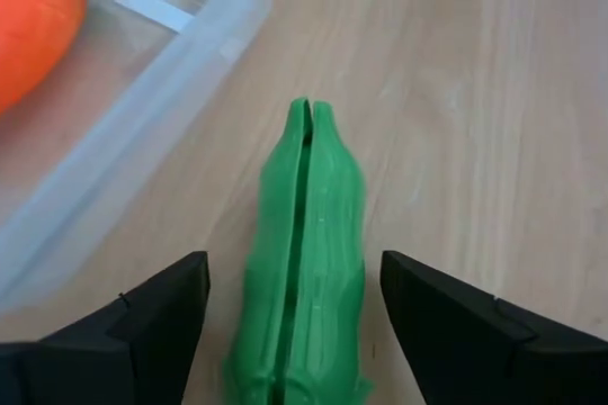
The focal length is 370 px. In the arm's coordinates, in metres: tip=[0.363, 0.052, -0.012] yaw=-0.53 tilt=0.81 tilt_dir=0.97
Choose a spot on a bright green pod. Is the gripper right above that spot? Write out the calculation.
Bright green pod: at (306, 259)
Spot straight below the gripper: (293, 265)
Error right in the picture ≈ -0.003 m
Error up in the picture ≈ -0.007 m
Picture right, in the arm's axes = (cos(yaw), sin(yaw)) = (cos(-0.53), sin(-0.53)) = (0.863, -0.506)
Picture up, in the arm's axes = (-sin(yaw), cos(yaw)) = (0.506, 0.863)
Move = error right × picture right + error up × picture up = -0.003 × (0.863, -0.506) + (-0.007) × (0.506, 0.863) = (-0.006, -0.005) m
New position = tip + move = (0.363, 0.052) + (-0.006, -0.005) = (0.357, 0.047) m
Length of the move = √((-0.006)² + (-0.005)²) = 0.008 m
Lined up (within 0.02 m)? 0.008 < 0.02, so yes
